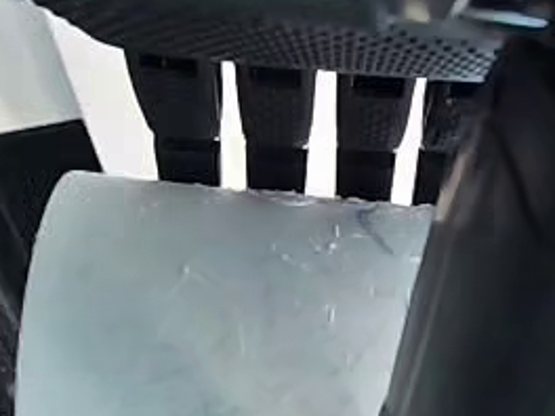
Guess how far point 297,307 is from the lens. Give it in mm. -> 103
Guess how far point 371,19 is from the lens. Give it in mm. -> 60
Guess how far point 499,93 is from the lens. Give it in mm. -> 54
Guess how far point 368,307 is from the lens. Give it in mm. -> 102
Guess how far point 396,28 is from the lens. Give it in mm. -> 66
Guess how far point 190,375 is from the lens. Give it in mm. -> 100
